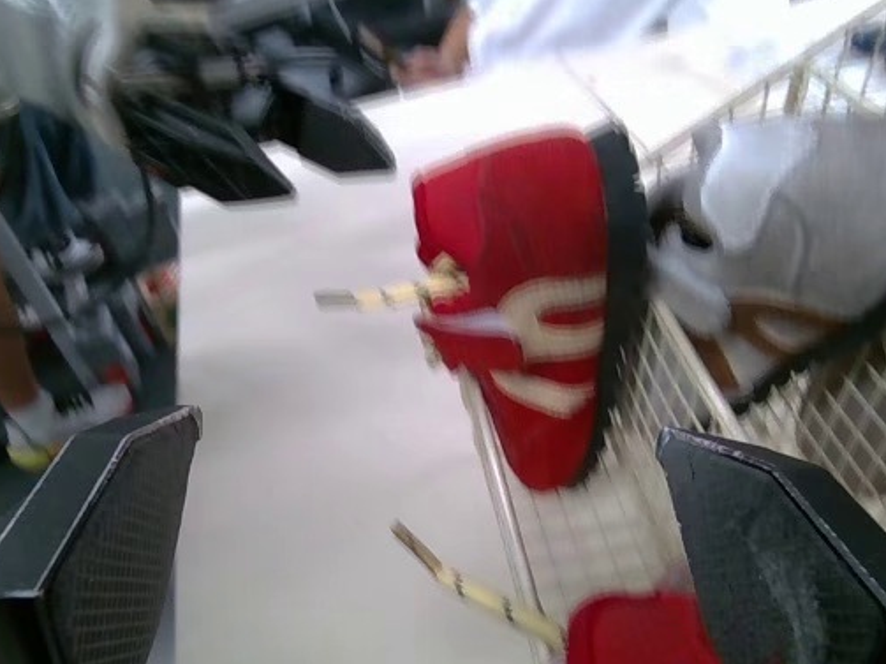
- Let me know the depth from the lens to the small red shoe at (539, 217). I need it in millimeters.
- roughly 210 mm
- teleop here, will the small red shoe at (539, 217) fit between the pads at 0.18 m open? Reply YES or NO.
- YES
